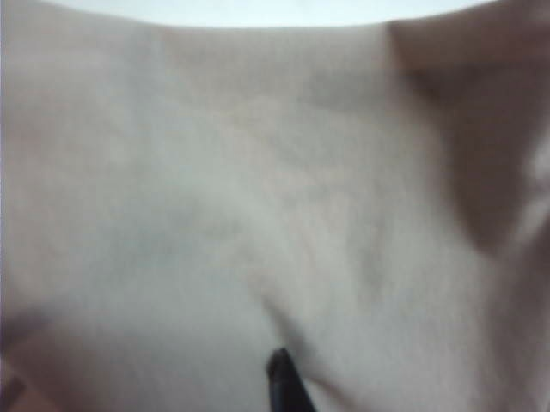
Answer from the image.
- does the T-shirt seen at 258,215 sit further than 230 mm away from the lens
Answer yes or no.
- No.
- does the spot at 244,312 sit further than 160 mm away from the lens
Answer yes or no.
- No.
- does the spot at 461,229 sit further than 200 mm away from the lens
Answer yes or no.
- No.
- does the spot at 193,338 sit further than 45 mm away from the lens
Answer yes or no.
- Yes.
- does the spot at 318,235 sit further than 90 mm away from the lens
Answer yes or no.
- Yes.
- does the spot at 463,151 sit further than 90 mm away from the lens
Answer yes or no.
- Yes.
